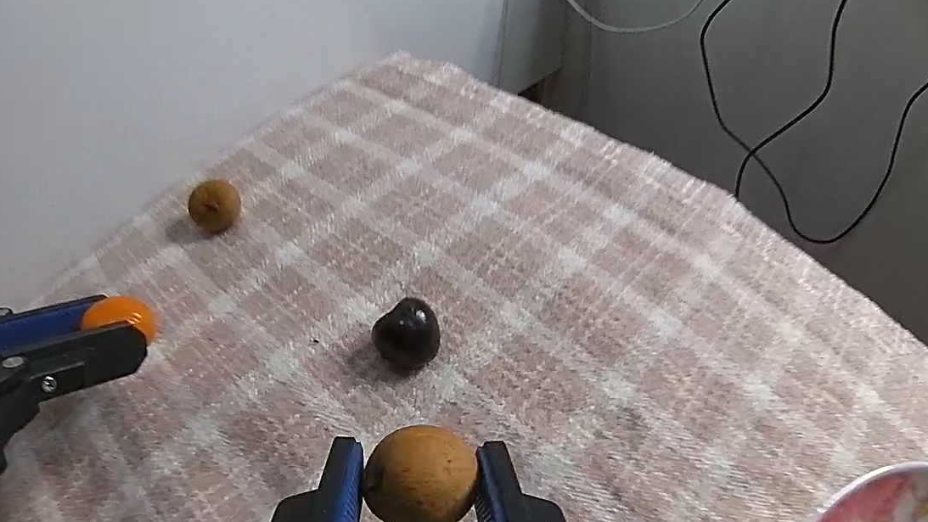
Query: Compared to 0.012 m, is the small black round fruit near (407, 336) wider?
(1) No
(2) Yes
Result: 2
